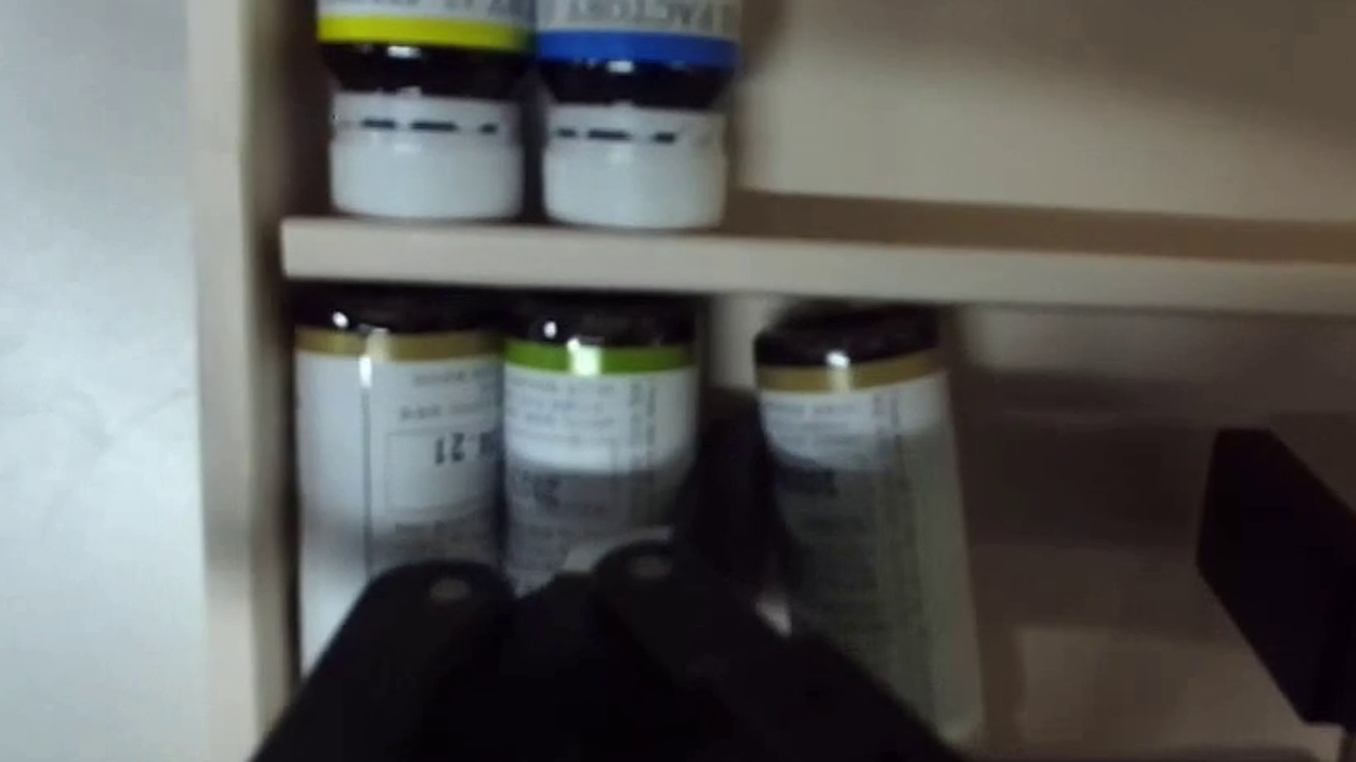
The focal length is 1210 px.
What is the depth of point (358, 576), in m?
0.140
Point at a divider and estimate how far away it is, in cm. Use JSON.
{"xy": [1112, 282], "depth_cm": 14.9}
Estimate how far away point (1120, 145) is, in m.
0.161
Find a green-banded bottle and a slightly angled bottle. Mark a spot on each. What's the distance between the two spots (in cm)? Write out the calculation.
Green-banded bottle: at (601, 431), depth ≈ 14.0 cm
Slightly angled bottle: at (870, 515), depth ≈ 14.5 cm
Difference in the image plane ≈ 3.3 cm
Depth difference = 14.5 − 14.0 = 0.5 cm
Straight-line distance = √(difference in the image plane² + depth difference²) = √(3.3² + 0.5²) = 3.3 cm
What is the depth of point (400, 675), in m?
0.103
